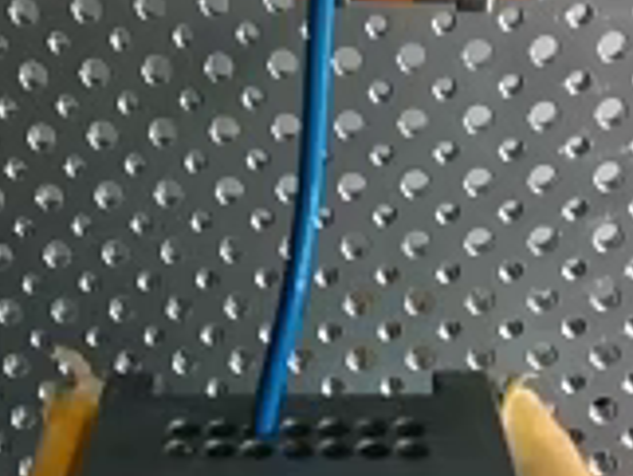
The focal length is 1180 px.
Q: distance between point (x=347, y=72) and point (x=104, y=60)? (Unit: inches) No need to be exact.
Approx. 3 inches
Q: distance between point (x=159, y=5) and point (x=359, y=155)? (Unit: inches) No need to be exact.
Approx. 3 inches
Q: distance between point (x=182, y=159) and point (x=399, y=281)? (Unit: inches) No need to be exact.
Approx. 3 inches
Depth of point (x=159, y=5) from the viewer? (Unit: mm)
Approx. 366 millimeters
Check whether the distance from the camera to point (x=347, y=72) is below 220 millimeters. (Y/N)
N
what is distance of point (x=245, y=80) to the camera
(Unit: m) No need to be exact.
Approx. 0.37 meters
